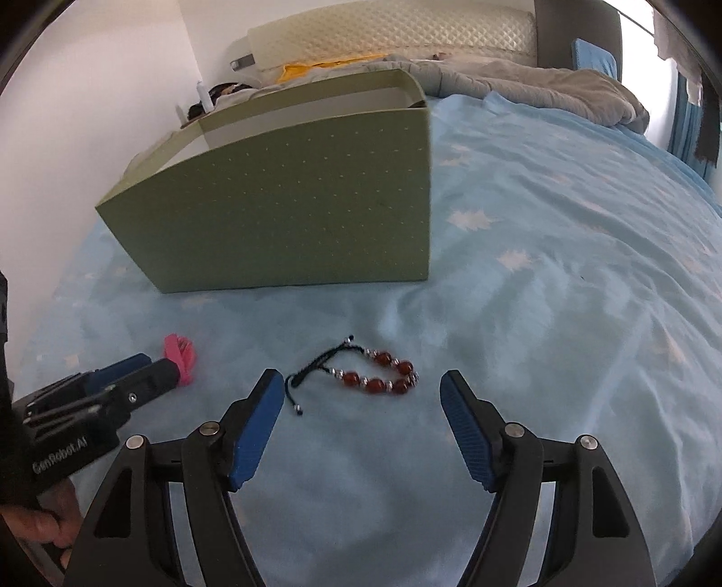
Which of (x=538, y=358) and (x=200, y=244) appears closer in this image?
(x=538, y=358)

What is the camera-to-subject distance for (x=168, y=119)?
1052 millimetres

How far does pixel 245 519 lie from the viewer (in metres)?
0.09

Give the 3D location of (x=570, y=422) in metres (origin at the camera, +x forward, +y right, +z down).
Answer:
(0.093, 0.100, 0.057)

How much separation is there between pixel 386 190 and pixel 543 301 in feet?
0.38

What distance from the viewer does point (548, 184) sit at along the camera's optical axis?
0.22 m

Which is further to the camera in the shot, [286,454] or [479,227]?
[479,227]

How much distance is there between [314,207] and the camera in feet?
0.43

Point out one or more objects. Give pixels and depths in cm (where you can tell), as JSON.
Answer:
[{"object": "green box", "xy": [289, 199], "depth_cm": 12.8}, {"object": "black cord", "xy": [316, 365]}, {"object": "blue star-print bed sheet", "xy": [563, 280], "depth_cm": 15.1}, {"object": "beaded bracelet", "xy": [377, 376]}]

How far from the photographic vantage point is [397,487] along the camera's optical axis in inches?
3.90

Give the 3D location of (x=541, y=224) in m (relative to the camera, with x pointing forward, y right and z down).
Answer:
(0.187, 0.152, -0.064)

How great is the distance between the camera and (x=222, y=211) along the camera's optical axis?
13.5 centimetres

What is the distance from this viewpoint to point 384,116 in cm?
9.2

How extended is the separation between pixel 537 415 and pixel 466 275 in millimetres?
96

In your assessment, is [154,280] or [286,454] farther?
[154,280]

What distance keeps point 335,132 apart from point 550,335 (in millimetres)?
151

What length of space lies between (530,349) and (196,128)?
37.2 cm

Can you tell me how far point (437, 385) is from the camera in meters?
0.13
